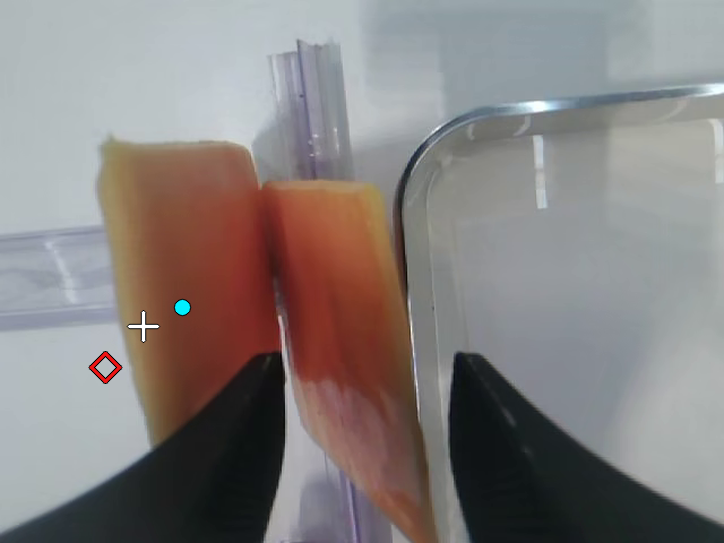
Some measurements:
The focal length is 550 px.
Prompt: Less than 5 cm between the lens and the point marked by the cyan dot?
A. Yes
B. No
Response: B

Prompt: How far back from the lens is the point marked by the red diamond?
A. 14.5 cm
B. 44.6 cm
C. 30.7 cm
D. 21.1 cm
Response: D

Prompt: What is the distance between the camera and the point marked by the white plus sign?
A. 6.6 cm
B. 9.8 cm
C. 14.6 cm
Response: B

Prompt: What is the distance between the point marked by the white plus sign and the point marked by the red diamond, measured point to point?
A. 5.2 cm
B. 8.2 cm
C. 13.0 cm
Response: C

